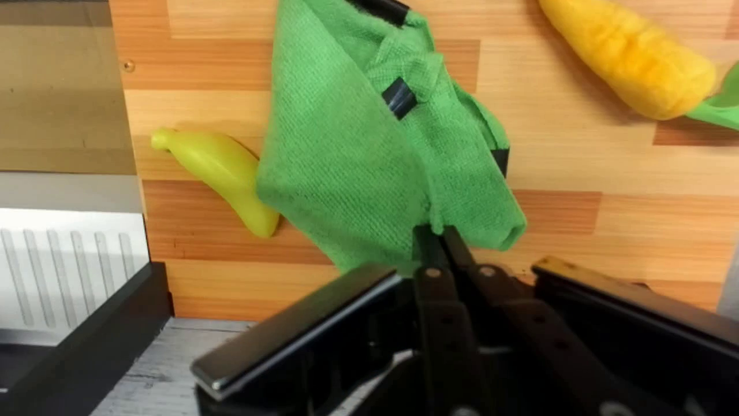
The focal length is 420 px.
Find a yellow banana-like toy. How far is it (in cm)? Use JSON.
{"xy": [219, 173], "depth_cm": 26.7}
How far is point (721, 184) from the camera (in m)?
0.258
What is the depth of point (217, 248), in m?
0.304
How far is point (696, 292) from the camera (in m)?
0.280
